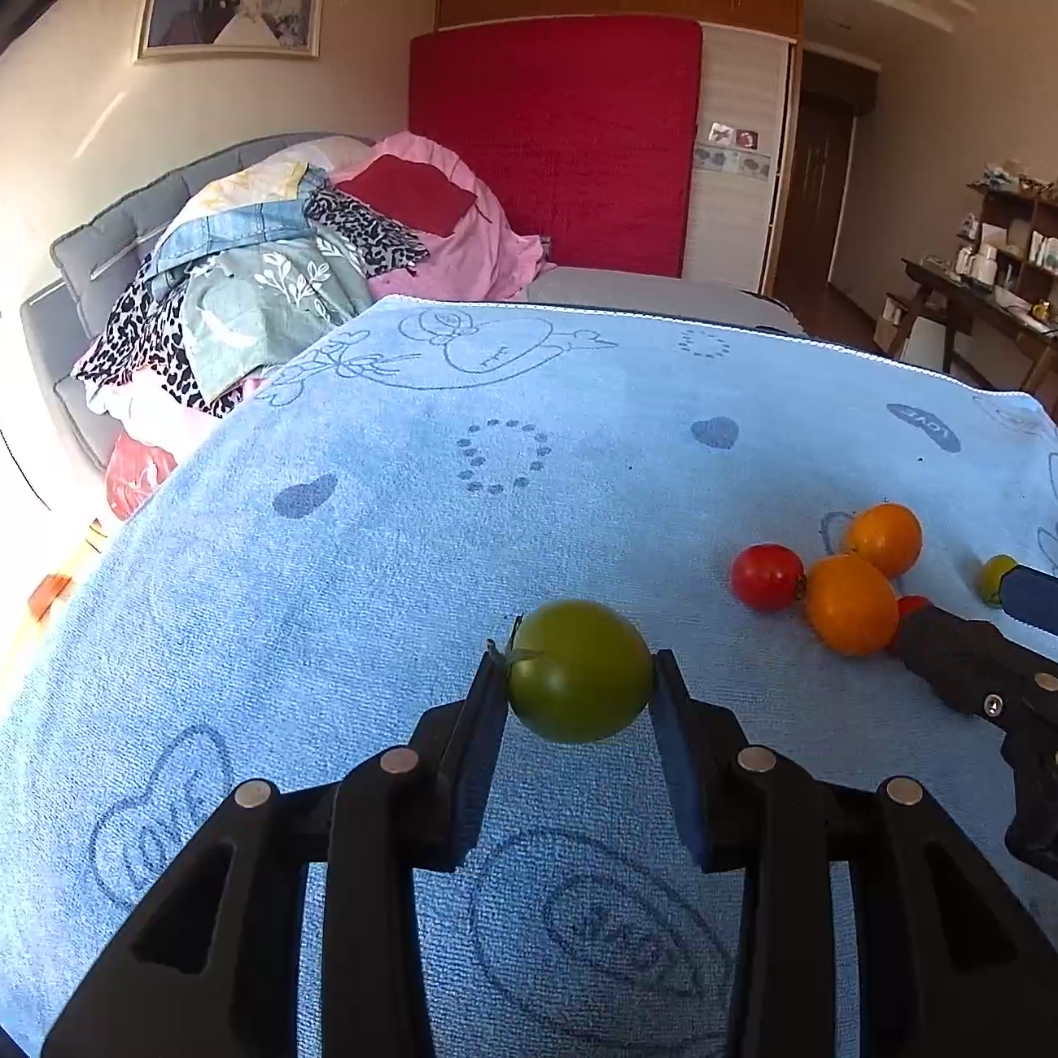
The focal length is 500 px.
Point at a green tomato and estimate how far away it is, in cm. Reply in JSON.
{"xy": [580, 666], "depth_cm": 10.3}
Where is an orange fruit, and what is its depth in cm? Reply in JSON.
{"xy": [851, 608], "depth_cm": 16.7}
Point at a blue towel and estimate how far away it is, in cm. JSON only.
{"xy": [440, 472], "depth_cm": 24.9}
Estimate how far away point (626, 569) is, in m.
0.207
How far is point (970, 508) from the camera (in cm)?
25.9
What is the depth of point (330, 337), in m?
0.381
